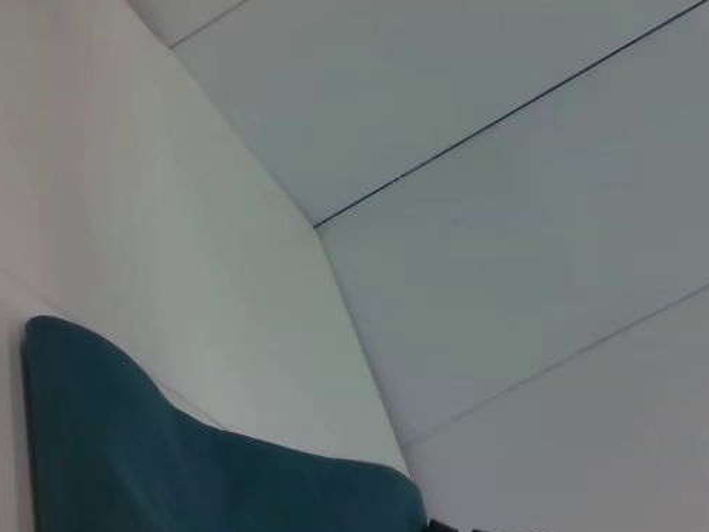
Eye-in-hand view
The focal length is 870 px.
> I want to know how far the shirt at [189, 506] is from the camera.
A: 29.2 cm
B: 47.6 cm
B
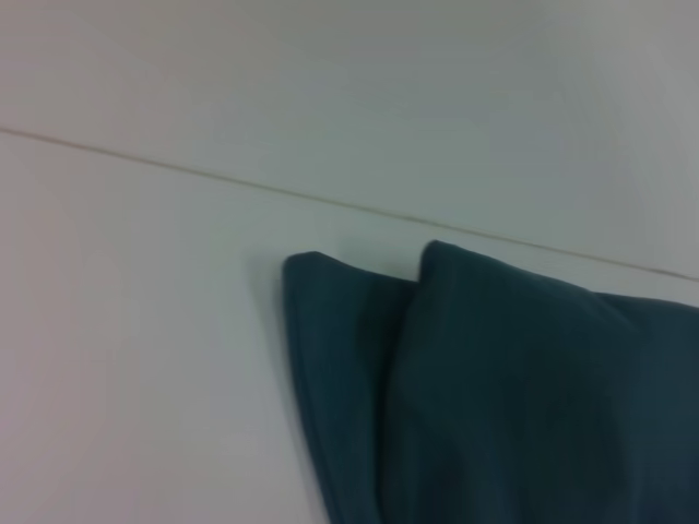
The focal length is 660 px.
> I want to know how far the shirt at [524, 404] is from the camera.
A: 77.7 cm
B: 24.5 cm
C: 43.7 cm
B
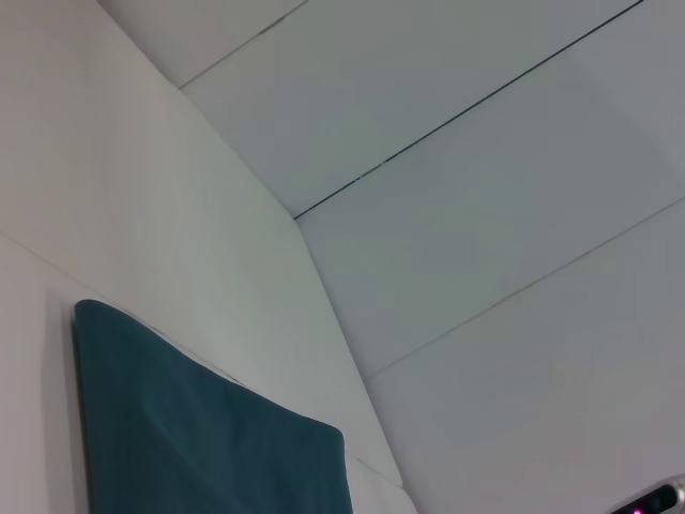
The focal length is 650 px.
> I want to know how far the shirt at [194, 451] is from the camera.
A: 224.3 cm
B: 492.0 cm
C: 46.6 cm
D: 102.2 cm
C
